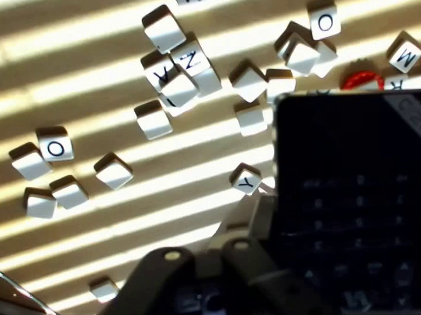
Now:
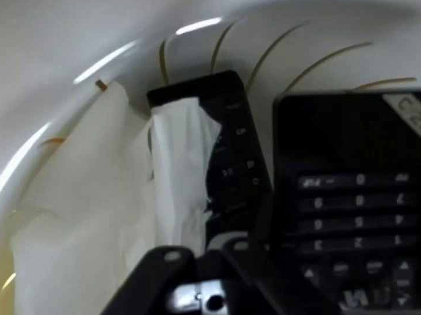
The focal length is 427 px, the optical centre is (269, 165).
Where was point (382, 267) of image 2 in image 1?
moved
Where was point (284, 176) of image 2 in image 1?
moved
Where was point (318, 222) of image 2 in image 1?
moved
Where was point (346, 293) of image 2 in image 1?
moved
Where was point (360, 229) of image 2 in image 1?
moved
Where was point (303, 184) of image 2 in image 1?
moved
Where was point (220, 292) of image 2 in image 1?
moved
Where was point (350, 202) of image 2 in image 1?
moved
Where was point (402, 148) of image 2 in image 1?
moved
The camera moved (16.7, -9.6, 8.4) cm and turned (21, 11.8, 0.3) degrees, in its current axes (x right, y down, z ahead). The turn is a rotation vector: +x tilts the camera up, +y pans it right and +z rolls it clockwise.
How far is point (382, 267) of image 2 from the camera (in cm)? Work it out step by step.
Match in image 1: it moved, so can't triangulate
Depth ≈ 14.8 cm
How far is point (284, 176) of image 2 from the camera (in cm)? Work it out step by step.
Match in image 1: it moved, so can't triangulate
Depth ≈ 14.1 cm
